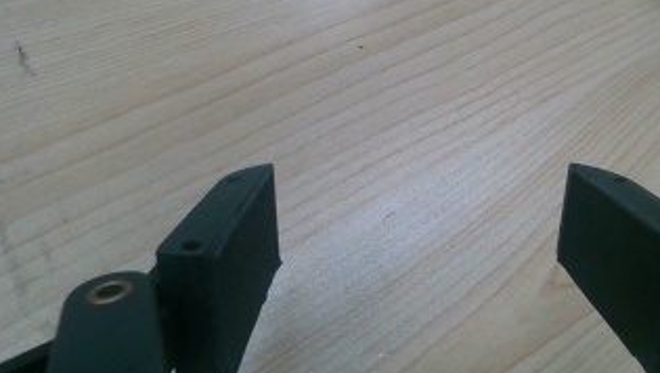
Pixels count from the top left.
Q: What is the depth value of the spot at pixel <531, 9>? I need it in m.
A: 0.207
Q: I'd like to know how much farther the spot at pixel <72, 7> is than the spot at pixel <399, 246> from where the camera is. I need it in m.
A: 0.041
Q: If I drew a straight line from the spot at pixel <86, 160> to the spot at pixel <53, 28>, how long would it be? I need it in m.
A: 0.065
Q: Depth-wise, which is further back, the spot at pixel <86, 160> or the spot at pixel <9, 332>?
A: spot at pixel <86, 160>
Q: How far back from the lens is the spot at pixel <172, 283>? I need it in m.
A: 0.072
Q: What's the distance from my viewpoint to the spot at pixel <53, 28>? I need it in m.
A: 0.186
